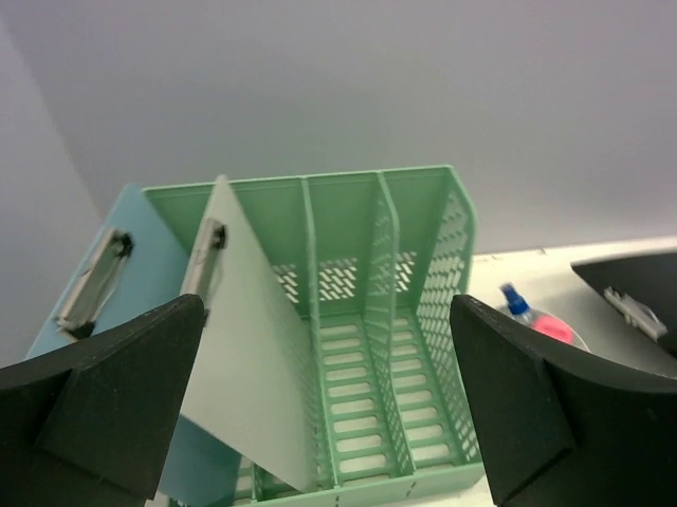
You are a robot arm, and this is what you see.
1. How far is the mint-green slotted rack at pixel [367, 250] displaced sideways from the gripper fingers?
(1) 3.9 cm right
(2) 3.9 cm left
1
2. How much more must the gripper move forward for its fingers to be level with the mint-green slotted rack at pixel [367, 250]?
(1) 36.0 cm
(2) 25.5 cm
2
